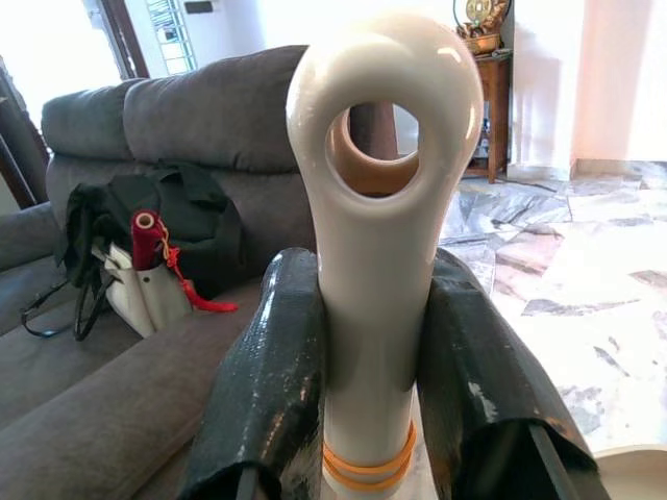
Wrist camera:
Q1. Estimate the distance that separates point [145, 149] and the broom handle seen at [381, 208]. (Unit: inches)
A1. 43.1

Q2. Does point [359, 360] lie farther from the camera than point [173, 405]?
A2. no

Q3. In this picture, how far from the camera is the broom handle seen at [381, 208]? (Unit: inches)
A3. 2.4

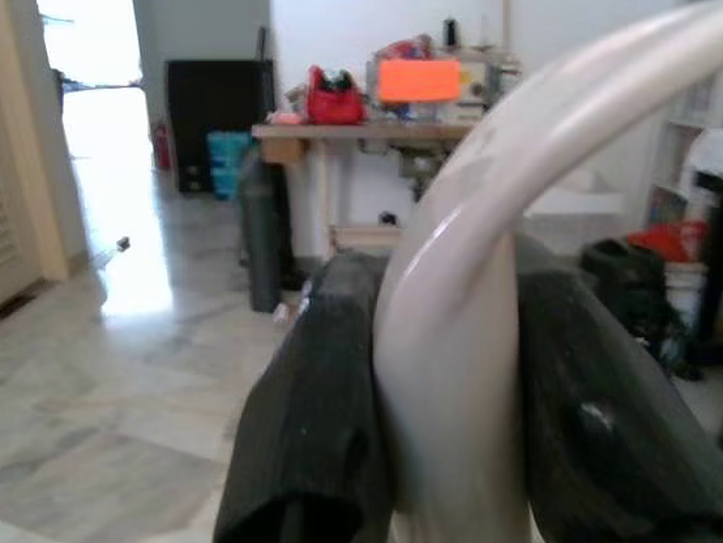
Q4. Estimate the distance that separates point [154, 516] and point [707, 69]. (Unit: inches)
A4. 47.2

Q5. Does point [707, 69] lie farther from the camera than point [418, 324]?
A5. yes

Q6. In this picture, how far from the camera is point [693, 37]? (Unit: inches)
A6. 3.4

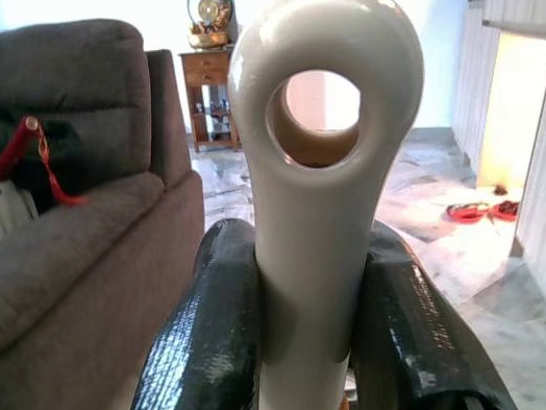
Q7. Estimate the distance that separates point [93, 342] and point [528, 331]. (Unit: inches)
A7. 45.7

Q8. Does point [378, 171] lie farther from the camera than point [93, 342]?
A8. no

Q9. In this picture, how far from the camera is point [288, 331]? (Unit: inches)
A9. 3.1

